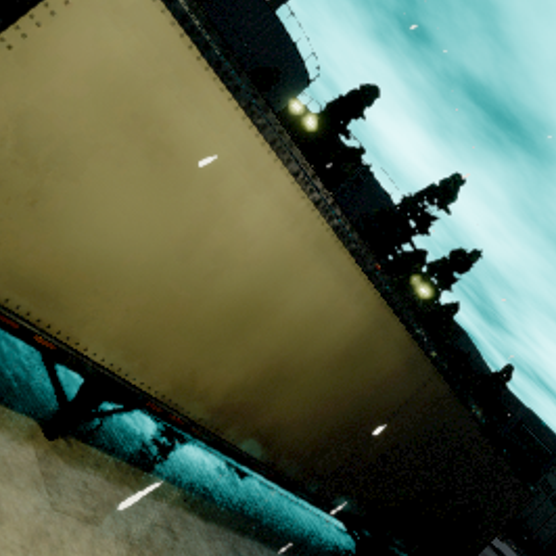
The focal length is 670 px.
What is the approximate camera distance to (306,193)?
21.4ft

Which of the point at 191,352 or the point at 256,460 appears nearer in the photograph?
the point at 191,352

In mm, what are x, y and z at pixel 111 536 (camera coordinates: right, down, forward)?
(-1497, 2306, 6749)

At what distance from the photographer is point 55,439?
716 cm

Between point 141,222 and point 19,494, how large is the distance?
2.40m

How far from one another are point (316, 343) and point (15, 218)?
13.0 ft

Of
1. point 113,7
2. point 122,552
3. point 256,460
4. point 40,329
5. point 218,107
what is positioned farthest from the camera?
point 256,460

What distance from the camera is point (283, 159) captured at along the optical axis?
6.13 meters

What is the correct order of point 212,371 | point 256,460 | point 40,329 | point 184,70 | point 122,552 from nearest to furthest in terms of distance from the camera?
point 184,70, point 40,329, point 122,552, point 212,371, point 256,460

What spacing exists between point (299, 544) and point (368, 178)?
4977 centimetres

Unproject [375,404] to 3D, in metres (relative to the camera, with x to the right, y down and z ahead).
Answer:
(1.39, 1.69, 9.60)

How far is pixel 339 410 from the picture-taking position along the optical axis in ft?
30.2

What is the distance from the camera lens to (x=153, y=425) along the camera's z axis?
984cm

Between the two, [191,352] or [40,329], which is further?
[191,352]

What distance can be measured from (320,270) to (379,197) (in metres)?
53.6

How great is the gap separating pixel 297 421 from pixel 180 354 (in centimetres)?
242

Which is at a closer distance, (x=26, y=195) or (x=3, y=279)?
(x=26, y=195)

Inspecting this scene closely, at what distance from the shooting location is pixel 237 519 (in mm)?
9930

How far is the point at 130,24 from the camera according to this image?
185 inches

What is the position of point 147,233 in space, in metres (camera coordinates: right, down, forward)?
(-1.11, -0.43, 5.89)

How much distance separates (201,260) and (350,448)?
470 cm

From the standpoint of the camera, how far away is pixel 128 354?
6647mm

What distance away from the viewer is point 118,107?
5.05 m
